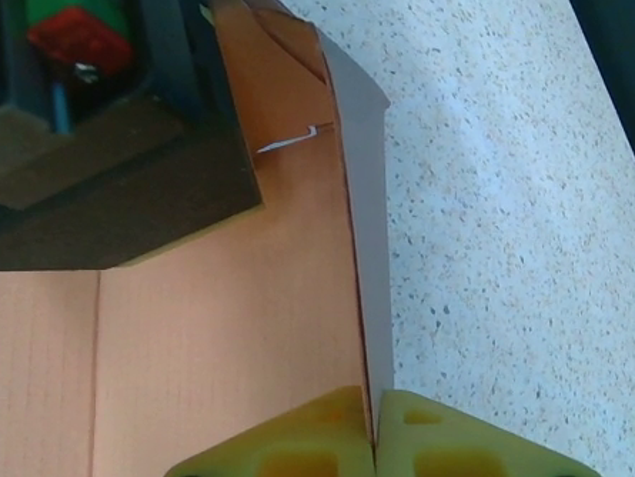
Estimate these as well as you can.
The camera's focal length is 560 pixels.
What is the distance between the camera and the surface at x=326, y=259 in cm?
12.5 cm
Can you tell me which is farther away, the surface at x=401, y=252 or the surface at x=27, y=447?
The surface at x=401, y=252
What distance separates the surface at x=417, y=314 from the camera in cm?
25.0 cm
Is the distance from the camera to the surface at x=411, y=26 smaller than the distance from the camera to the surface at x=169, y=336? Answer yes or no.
No
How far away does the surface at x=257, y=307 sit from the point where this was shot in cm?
13.3 cm
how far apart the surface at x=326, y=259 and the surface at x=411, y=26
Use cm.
20.4 cm
